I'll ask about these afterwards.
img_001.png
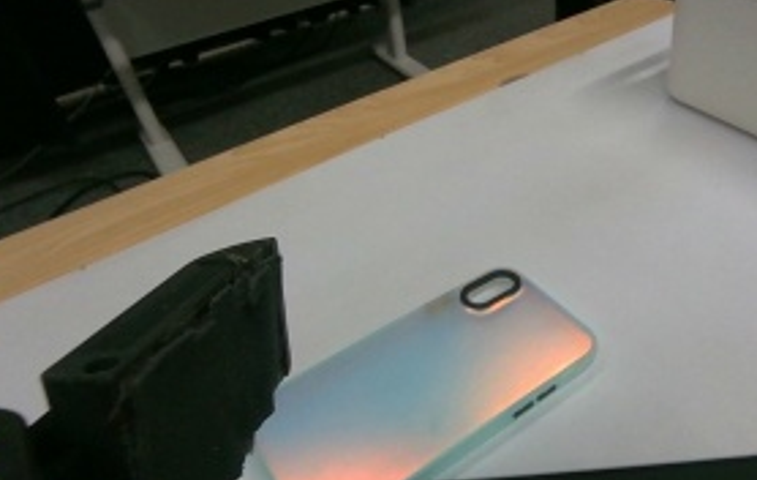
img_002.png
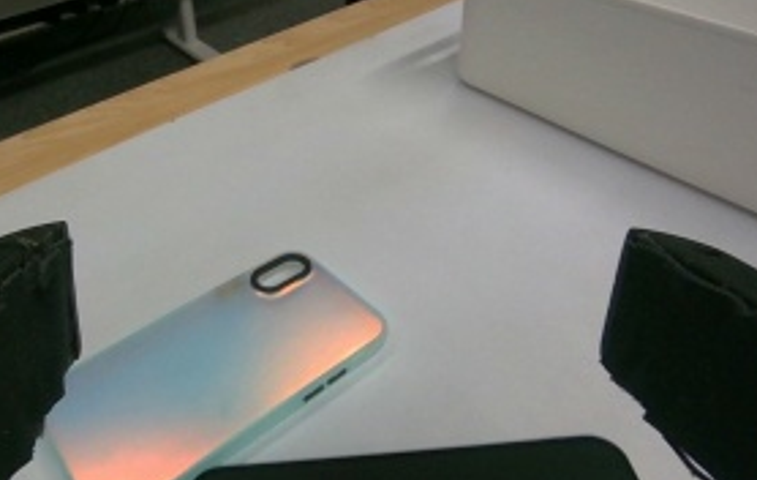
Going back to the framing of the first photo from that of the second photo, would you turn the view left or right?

Left.

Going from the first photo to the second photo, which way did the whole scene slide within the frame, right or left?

Left.

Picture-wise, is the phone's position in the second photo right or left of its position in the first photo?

Left.

